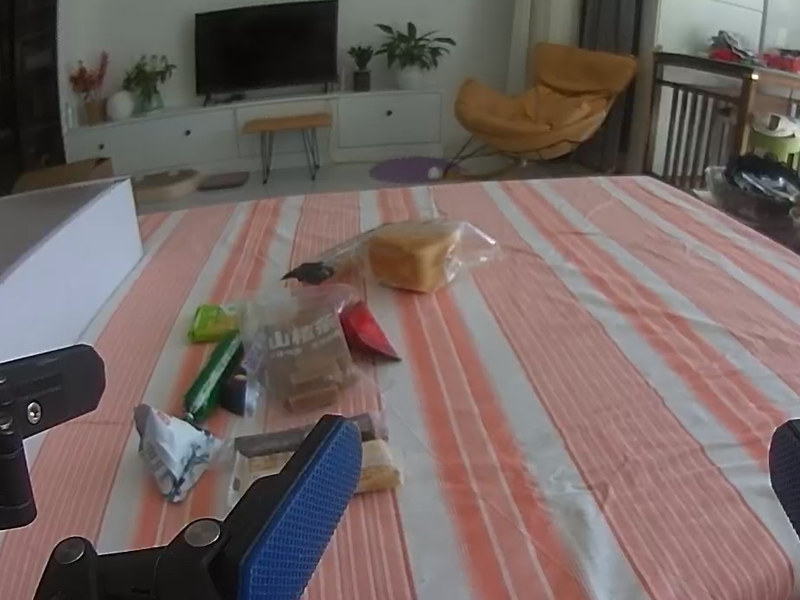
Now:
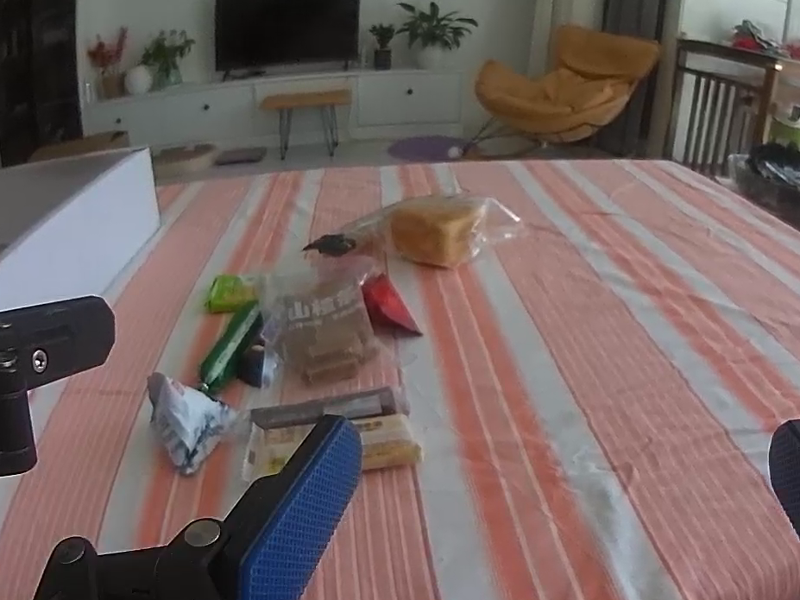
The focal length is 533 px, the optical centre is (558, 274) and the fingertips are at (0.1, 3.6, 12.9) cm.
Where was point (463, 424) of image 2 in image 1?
[442, 448]
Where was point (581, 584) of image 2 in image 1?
out of view
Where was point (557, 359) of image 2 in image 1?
[534, 381]
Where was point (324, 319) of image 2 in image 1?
[304, 348]
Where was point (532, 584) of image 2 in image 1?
out of view
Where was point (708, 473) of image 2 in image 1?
[685, 489]
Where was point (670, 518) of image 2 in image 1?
[646, 535]
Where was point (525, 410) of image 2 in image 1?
[502, 432]
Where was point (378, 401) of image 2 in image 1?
[358, 426]
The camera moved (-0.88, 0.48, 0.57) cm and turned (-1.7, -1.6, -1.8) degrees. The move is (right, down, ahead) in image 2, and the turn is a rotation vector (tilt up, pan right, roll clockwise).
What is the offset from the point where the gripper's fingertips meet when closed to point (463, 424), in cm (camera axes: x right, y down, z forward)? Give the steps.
Same point in image 1: (442, 448)
Lens distortion: too large to triangulate
Depth ≈ 30.4 cm
Right of the camera ≈ -5.6 cm
Down from the camera ≈ 8.9 cm
From the fingertips = (right, down, depth) - fingertips = (-5.6, 8.9, 30.4) - (0.1, 3.6, 12.9) = (-5.7, 5.3, 17.5) cm
Between the fingers? no
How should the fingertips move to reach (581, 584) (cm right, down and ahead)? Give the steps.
Same point in image 1: out of view, so can't triangulate
Depth ≈ 21.4 cm
Right of the camera ≈ 1.0 cm
Down from the camera ≈ 14.2 cm
From the fingertips = (right, down, depth) - fingertips = (1.0, 14.2, 21.4) - (0.1, 3.6, 12.9) = (0.9, 10.6, 8.5) cm
Between the fingers? no
